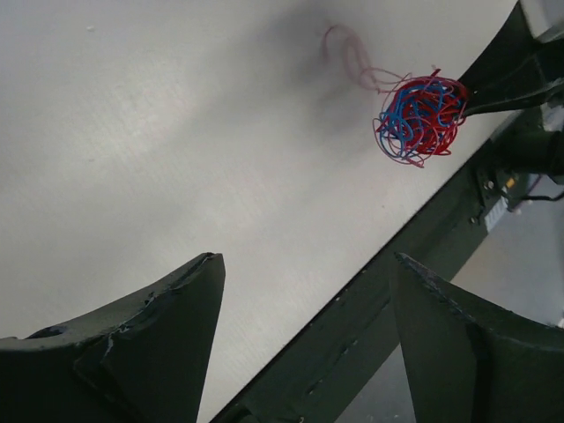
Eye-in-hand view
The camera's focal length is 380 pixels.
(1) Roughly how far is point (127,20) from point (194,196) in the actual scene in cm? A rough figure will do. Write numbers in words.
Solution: Thirteen centimetres
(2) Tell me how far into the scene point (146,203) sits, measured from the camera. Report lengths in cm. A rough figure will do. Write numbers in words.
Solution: Twenty-nine centimetres
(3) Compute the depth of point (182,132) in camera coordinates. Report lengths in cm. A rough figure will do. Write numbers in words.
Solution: Thirty centimetres
